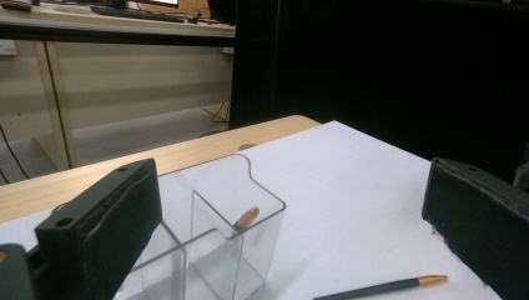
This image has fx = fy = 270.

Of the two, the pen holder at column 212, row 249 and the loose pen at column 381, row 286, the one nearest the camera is the pen holder.
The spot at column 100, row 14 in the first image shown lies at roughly 123.2 cm from the camera.
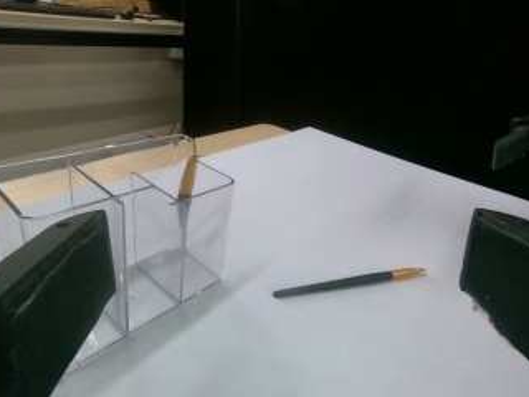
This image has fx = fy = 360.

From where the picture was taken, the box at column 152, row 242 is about 19.8 cm away.
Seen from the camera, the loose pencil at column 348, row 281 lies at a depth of 29.4 cm.
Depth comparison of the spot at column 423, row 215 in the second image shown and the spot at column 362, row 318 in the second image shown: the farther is the spot at column 423, row 215 in the second image shown.
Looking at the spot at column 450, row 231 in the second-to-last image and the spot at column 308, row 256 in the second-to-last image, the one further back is the spot at column 308, row 256 in the second-to-last image.
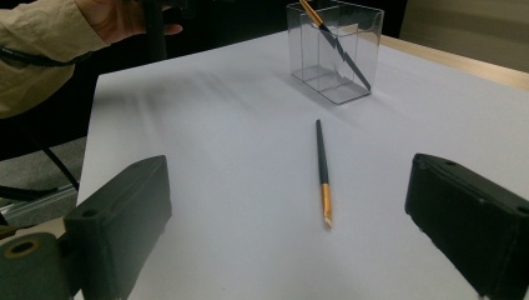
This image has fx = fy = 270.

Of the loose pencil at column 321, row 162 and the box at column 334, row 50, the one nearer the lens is the loose pencil.
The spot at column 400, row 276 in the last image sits 17.0 cm from the camera.
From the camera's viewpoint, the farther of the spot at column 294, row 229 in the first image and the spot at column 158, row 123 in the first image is the spot at column 158, row 123 in the first image.
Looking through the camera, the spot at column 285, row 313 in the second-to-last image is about 25.9 cm away.
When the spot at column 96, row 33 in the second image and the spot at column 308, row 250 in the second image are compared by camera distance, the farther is the spot at column 96, row 33 in the second image.
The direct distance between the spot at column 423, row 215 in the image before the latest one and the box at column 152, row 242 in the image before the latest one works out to 34.4 cm.
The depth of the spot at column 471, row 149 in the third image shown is 25.3 cm.
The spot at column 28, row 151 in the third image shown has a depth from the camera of 146.9 cm.
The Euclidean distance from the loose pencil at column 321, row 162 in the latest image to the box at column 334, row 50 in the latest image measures 13.6 cm.
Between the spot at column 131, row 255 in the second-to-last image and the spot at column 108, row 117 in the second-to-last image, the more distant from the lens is the spot at column 108, row 117 in the second-to-last image.
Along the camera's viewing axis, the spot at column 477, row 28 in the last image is 117.1 cm out.
